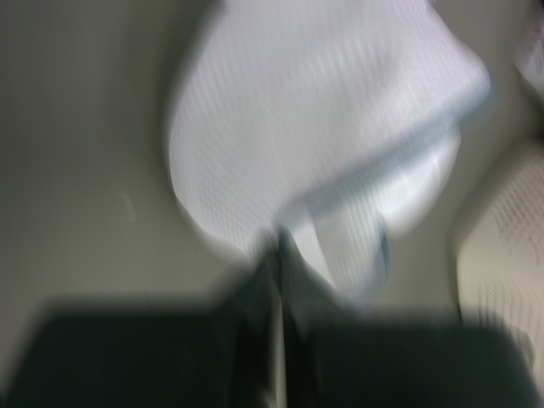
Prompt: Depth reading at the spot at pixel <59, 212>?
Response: around 0.165 m

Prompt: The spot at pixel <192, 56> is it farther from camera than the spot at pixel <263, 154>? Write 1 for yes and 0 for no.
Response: 1

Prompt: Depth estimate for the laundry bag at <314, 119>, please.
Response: around 0.128 m

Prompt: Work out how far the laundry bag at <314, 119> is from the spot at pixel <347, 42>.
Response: around 0.030 m

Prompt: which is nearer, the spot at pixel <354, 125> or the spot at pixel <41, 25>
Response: the spot at pixel <354, 125>

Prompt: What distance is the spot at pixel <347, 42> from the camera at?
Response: around 0.121 m

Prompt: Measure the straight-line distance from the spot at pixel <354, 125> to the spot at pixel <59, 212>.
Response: around 0.148 m

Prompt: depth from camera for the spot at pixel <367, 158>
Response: around 0.119 m

